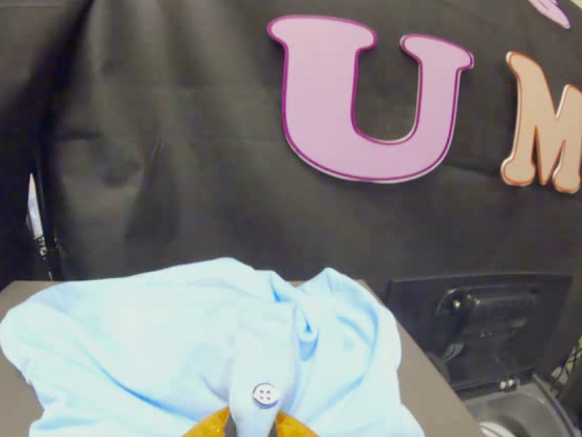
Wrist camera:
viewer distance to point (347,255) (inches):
21.8
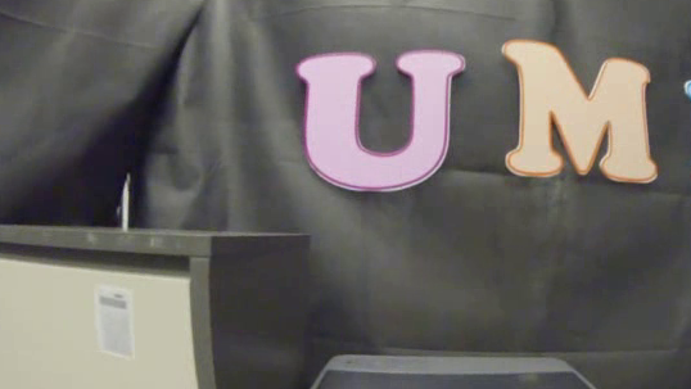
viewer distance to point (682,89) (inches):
23.7
